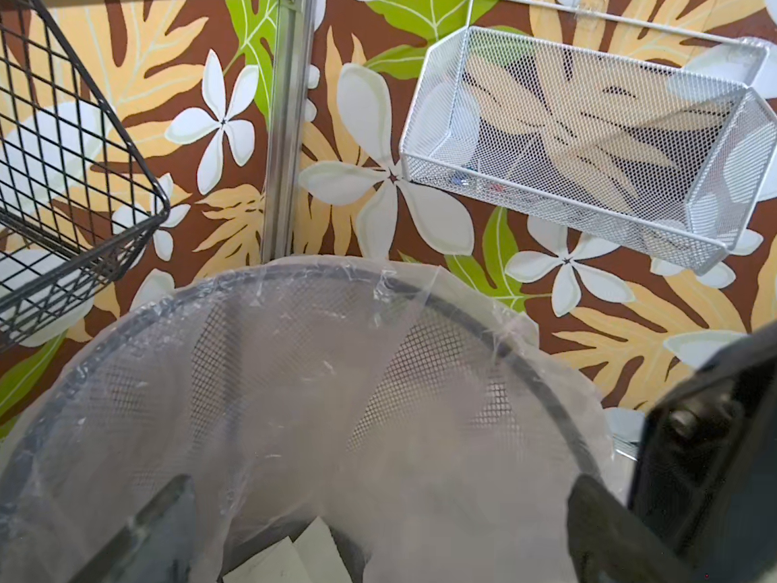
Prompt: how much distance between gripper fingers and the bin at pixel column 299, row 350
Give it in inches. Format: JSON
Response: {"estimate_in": 7.7}

